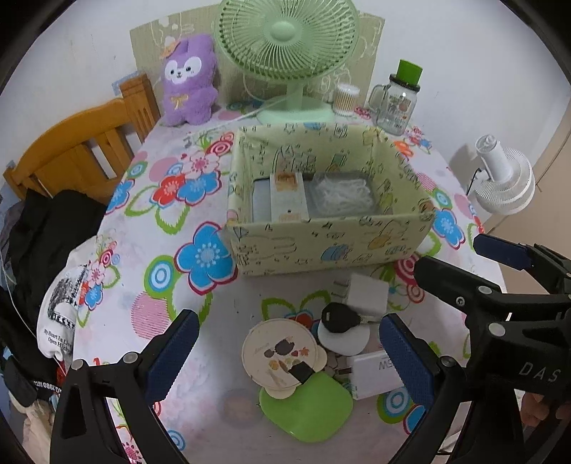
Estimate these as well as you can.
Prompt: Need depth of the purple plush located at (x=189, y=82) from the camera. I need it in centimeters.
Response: about 32.1 cm

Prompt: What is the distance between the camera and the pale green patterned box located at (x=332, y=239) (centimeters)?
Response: about 18.2 cm

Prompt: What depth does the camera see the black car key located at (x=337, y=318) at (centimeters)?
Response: about 20.1 cm

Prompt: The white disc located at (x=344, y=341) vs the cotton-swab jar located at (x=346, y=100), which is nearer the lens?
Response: the white disc

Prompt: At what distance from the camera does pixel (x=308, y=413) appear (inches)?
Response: about 6.7 in

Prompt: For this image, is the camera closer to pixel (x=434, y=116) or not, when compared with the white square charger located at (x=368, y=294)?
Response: no

